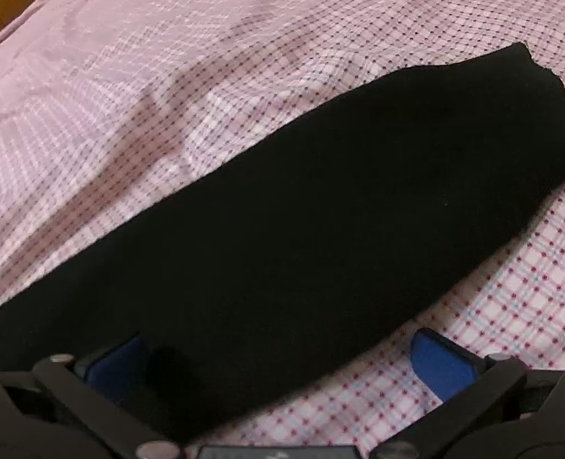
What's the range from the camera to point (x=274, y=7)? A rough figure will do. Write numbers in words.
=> three hundred two millimetres
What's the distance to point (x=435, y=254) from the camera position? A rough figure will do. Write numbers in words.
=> one hundred thirty-five millimetres
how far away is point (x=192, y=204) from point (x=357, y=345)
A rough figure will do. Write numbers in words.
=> ninety-six millimetres
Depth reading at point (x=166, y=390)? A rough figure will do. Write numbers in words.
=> one hundred forty-one millimetres
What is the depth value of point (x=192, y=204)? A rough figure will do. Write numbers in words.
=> one hundred eighty-two millimetres
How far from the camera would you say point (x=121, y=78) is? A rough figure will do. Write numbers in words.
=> three hundred twenty-two millimetres
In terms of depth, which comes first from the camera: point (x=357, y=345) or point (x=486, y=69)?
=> point (x=357, y=345)
